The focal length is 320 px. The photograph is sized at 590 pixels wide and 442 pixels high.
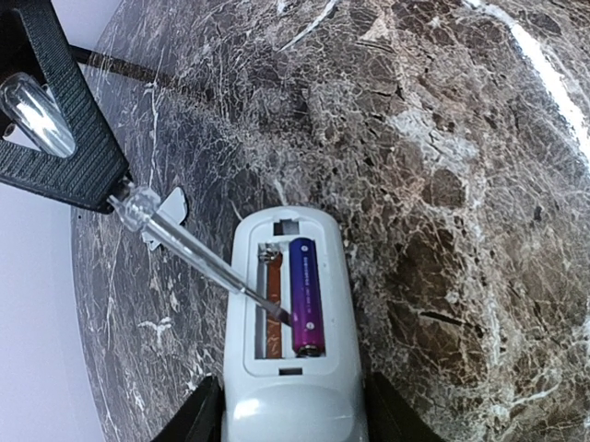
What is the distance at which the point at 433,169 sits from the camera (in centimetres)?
11.3

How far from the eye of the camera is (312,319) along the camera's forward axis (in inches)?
3.73

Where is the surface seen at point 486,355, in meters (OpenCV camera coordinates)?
(0.074, 0.050, 0.094)

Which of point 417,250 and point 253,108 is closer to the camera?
point 417,250

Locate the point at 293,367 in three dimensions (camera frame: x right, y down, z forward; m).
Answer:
(0.002, 0.043, 0.086)

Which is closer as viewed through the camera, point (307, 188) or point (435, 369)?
point (435, 369)

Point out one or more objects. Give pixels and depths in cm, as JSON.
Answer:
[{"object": "white remote control", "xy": [336, 276], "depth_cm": 10.7}]

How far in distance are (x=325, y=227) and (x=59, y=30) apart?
0.114 metres

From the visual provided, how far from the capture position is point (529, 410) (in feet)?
0.259

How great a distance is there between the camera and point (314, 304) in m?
0.098

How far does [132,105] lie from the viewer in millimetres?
319

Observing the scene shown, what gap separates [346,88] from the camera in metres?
0.140

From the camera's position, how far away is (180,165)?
0.231 metres

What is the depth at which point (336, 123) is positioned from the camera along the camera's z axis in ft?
0.472

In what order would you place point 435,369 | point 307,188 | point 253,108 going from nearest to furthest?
point 435,369 < point 307,188 < point 253,108

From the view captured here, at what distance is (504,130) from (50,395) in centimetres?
65.9

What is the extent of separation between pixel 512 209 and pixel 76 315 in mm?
600

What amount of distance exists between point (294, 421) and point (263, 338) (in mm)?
28
